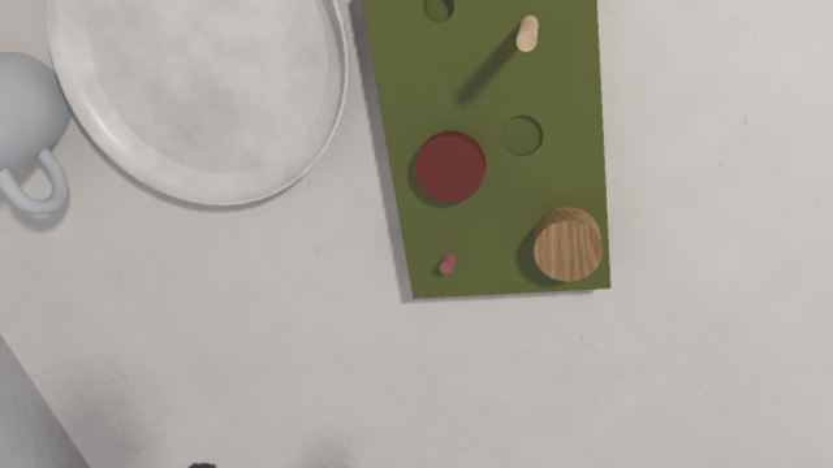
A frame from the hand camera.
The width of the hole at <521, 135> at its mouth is 2.5 centimetres.
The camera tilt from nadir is 26°.
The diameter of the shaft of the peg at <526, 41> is 0.9 centimetres.
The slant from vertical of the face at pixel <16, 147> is 1°.
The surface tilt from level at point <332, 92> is 26°.
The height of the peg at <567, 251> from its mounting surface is 2.2 centimetres.
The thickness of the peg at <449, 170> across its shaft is 4.2 centimetres.
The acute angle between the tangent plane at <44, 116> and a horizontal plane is 86°.
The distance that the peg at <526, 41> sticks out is 6.8 centimetres.
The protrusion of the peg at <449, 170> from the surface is 1.2 centimetres.
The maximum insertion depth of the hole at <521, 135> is 0.5 centimetres.
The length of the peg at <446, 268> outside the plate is 1.3 centimetres.
